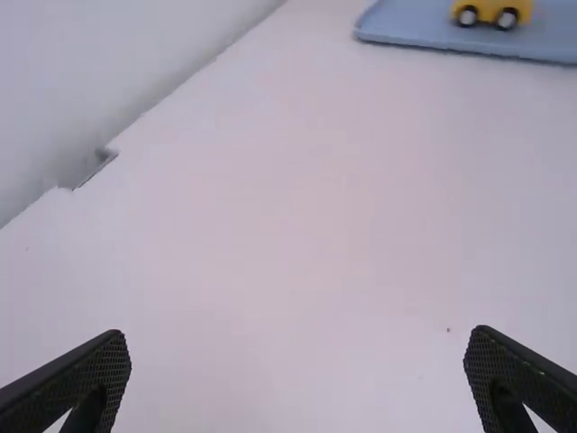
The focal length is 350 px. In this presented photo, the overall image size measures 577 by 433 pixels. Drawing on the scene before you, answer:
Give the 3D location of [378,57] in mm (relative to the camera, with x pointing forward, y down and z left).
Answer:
(466, -216, -109)

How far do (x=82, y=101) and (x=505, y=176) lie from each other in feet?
1.468

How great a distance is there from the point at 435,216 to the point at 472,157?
0.275ft

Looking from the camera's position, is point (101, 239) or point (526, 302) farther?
point (101, 239)

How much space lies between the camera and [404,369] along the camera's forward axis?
0.214 m

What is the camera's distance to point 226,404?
0.700 feet

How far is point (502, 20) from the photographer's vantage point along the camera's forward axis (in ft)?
1.492

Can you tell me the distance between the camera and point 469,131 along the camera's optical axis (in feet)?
1.141

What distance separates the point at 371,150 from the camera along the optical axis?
13.68 inches

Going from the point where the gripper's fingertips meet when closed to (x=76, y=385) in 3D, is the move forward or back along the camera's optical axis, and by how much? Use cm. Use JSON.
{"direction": "back", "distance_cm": 2.2}

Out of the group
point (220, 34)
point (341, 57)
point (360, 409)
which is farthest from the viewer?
point (220, 34)

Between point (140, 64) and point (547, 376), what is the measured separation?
509 millimetres

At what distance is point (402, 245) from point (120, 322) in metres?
0.220

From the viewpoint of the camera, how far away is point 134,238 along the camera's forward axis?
31.1 cm

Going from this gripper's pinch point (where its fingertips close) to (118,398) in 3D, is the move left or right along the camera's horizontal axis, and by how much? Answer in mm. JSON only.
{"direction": "left", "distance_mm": 46}

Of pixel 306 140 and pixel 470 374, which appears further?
pixel 306 140

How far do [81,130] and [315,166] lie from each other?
11.07 inches

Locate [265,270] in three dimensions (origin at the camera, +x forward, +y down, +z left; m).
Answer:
(0.273, 0.039, 0.024)

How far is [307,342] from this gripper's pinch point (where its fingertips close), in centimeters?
14.5

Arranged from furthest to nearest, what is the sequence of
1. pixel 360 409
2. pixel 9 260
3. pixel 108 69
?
pixel 108 69, pixel 9 260, pixel 360 409

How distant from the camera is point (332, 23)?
0.554m

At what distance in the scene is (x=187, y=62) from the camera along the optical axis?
0.512 meters

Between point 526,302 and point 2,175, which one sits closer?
point 526,302

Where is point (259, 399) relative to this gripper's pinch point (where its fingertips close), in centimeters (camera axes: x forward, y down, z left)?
(11.9, 7.5, 2.3)

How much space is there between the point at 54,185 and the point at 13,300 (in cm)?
16.0

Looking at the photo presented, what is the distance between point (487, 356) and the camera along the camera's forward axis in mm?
85

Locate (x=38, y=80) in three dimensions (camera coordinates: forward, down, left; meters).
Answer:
(0.355, -0.142, 0.263)
